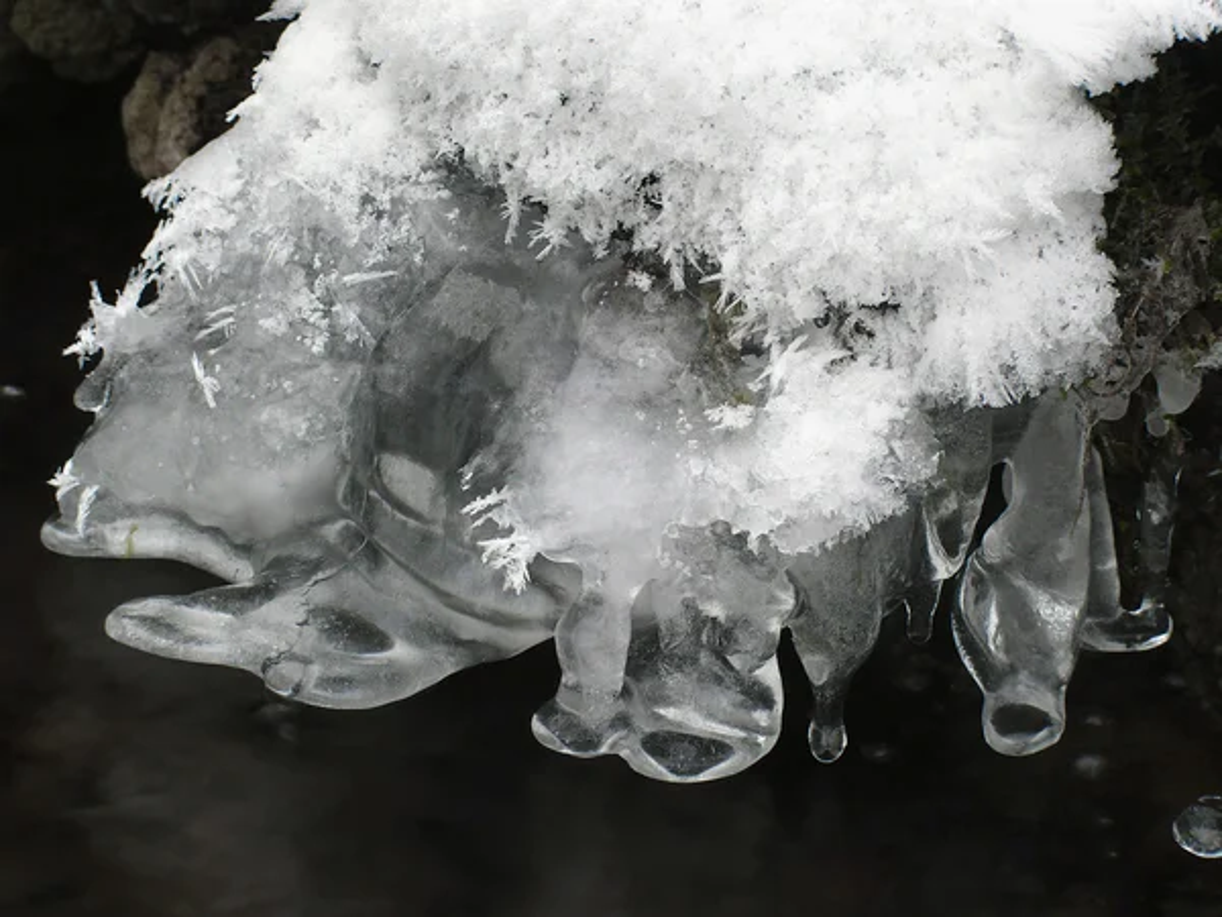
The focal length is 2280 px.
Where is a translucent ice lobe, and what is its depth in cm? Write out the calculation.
Position in the image: (335, 624)
Opposite edges: (110, 620), (550, 628)
Size in pixels = √((550 - 110)² + (628 - 620)²) = 440 px
True size ≈ 11.5 cm
Distance from the camera = focal length × true size / size in pixels = 2280 × 11.5 / 440 = 59.6 cm
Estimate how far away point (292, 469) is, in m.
0.598
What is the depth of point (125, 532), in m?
0.611
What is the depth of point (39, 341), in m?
0.770
